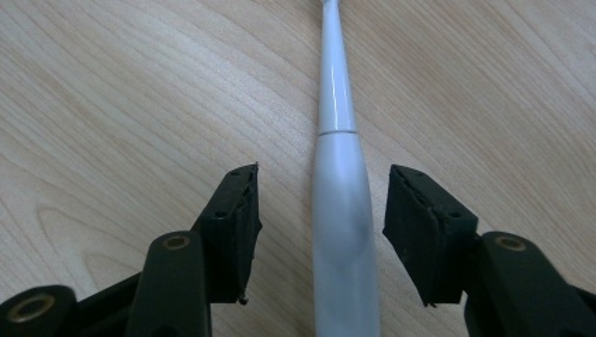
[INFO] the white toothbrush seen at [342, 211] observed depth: 3.6 in
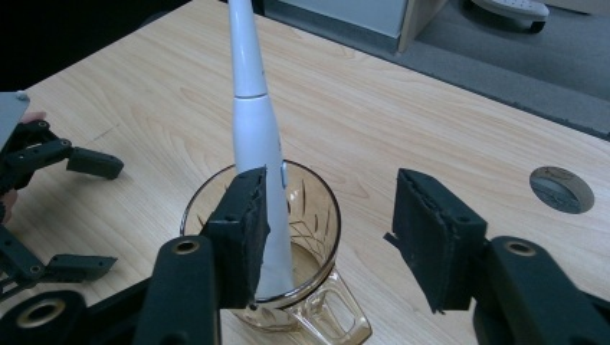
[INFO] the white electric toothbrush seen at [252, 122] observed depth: 5.6 in
